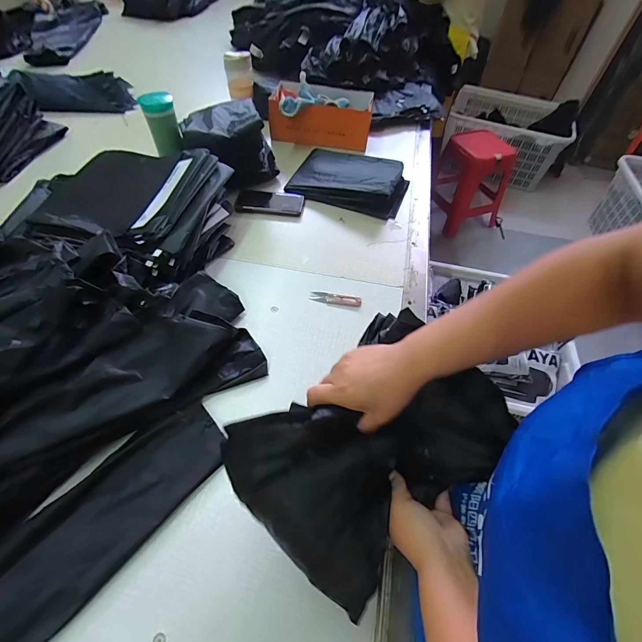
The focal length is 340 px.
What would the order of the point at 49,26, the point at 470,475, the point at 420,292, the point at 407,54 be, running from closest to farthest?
the point at 470,475
the point at 420,292
the point at 407,54
the point at 49,26

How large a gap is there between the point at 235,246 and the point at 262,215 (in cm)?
13.0

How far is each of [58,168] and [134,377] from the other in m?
0.79

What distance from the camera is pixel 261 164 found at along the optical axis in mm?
863

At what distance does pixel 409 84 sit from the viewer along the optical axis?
4.600 ft

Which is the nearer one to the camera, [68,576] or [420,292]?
[68,576]

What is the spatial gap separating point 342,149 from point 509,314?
2.992 feet

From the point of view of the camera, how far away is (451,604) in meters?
0.28

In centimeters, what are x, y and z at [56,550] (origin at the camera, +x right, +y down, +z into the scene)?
(-32.5, 28.2, 42.1)

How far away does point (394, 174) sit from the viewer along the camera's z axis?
90.2 centimetres

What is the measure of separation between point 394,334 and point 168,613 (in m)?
0.42

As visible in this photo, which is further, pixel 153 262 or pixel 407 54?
pixel 407 54

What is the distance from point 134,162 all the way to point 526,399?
1345mm

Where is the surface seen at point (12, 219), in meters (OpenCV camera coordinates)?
(-0.724, -0.239, 0.802)

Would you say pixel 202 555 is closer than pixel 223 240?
Yes

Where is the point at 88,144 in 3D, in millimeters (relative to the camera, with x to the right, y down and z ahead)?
(-678, -515, 998)

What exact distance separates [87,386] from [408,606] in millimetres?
507

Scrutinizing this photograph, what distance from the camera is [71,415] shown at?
0.47 meters

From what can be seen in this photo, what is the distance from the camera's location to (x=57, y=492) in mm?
459

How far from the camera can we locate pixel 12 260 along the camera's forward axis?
0.55 meters

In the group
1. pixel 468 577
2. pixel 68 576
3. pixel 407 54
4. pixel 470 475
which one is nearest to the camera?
pixel 468 577

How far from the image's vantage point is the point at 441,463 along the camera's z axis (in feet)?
1.23

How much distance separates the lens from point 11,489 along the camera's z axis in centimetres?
43.2
